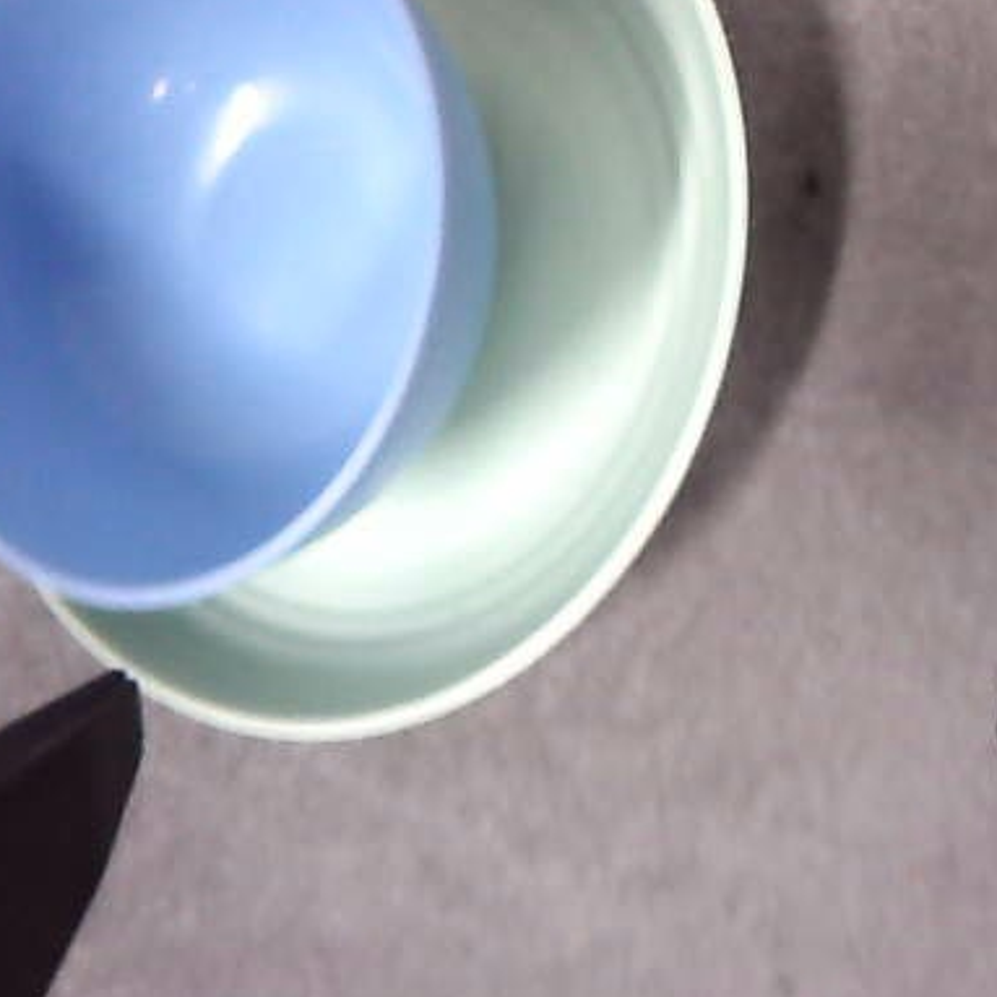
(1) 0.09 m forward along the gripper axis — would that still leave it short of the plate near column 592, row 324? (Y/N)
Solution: Y
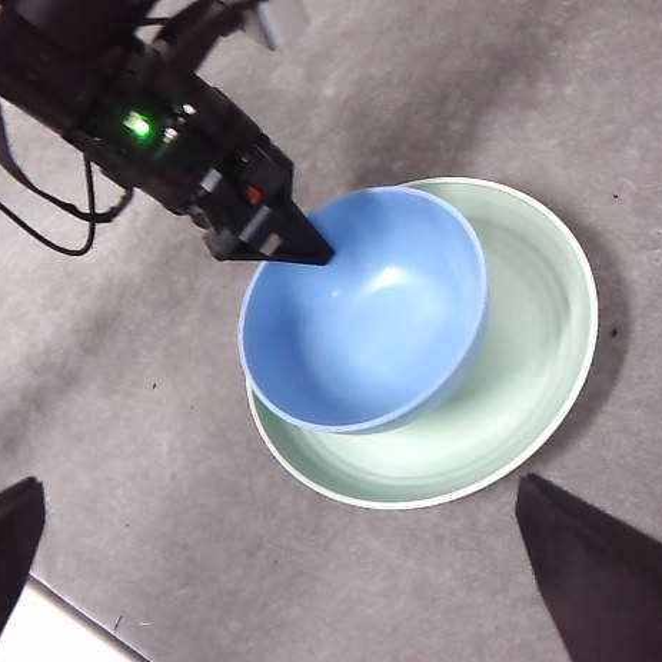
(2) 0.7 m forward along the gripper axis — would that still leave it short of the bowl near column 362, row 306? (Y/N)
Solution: N
